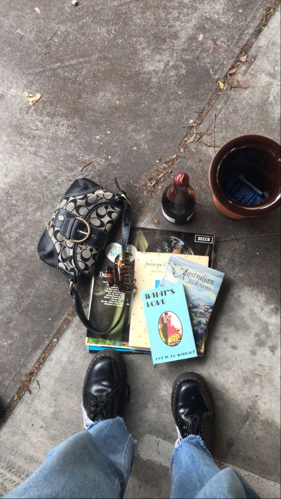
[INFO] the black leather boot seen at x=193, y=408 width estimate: 0.099 meters
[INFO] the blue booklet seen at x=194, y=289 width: 0.160 meters
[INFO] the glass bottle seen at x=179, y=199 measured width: 0.078 meters
